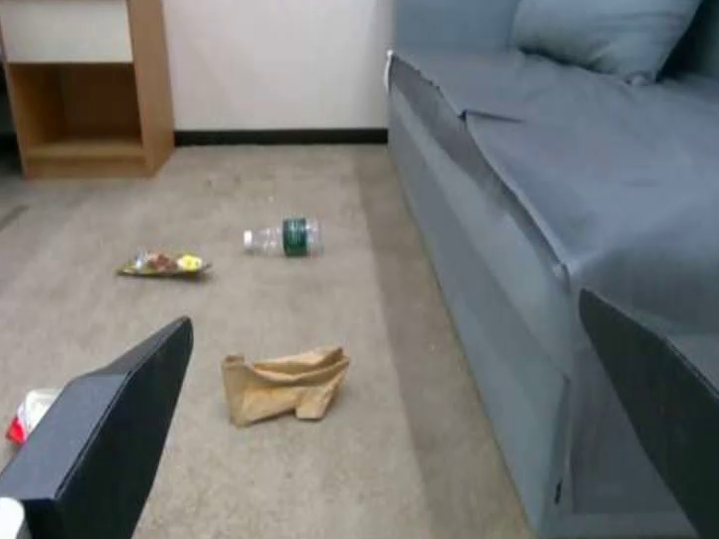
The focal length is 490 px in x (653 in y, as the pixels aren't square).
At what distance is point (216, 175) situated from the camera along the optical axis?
1585 mm

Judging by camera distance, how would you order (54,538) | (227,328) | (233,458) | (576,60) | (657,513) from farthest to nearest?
(576,60)
(227,328)
(233,458)
(657,513)
(54,538)

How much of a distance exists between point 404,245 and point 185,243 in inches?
20.97

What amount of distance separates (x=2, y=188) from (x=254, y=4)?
92.5 centimetres

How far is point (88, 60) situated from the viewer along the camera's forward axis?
1.424m

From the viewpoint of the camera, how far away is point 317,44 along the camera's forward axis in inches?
70.25

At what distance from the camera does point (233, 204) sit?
1.383m

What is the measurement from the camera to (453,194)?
78.5 centimetres

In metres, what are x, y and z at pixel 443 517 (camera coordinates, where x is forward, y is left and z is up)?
(0.586, -0.100, -0.222)

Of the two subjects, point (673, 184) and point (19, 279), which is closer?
point (673, 184)

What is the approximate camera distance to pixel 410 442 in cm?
68.0

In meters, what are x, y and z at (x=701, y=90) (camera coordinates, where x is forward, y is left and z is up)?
(0.966, -0.673, 0.265)

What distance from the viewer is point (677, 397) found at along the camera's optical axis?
9.5 cm

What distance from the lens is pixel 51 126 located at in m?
1.634

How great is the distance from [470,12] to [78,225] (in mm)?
1277

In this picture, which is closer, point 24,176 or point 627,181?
point 627,181

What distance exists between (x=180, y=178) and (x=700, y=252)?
57.46 inches

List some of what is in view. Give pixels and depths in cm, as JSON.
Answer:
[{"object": "green label", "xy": [290, 236], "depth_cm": 111.1}, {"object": "brown paper bag", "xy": [285, 383], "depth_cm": 71.5}, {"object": "flat snack wrapper", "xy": [164, 265], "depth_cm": 104.3}]
